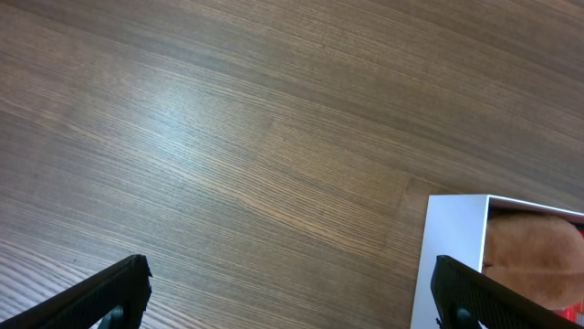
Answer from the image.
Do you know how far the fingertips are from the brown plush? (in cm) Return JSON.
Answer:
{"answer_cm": 25.8}
